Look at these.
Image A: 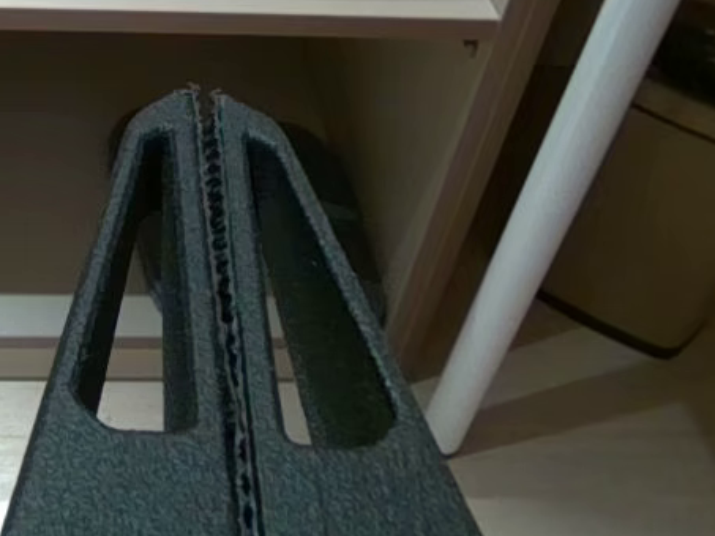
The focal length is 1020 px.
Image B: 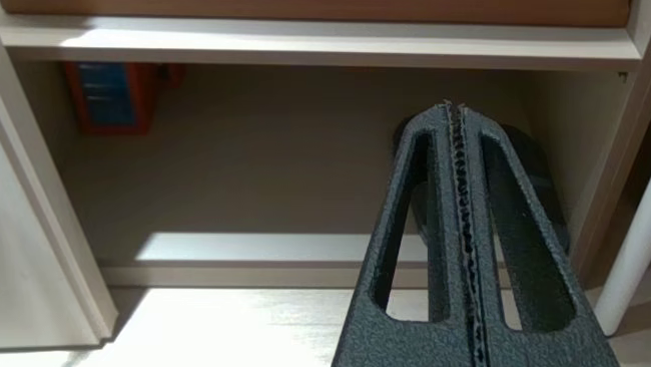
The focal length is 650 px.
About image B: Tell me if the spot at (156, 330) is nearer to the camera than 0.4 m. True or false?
false

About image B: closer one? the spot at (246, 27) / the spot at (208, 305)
The spot at (246, 27) is nearer.

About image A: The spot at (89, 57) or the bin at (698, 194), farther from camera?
The spot at (89, 57) sits farther back.

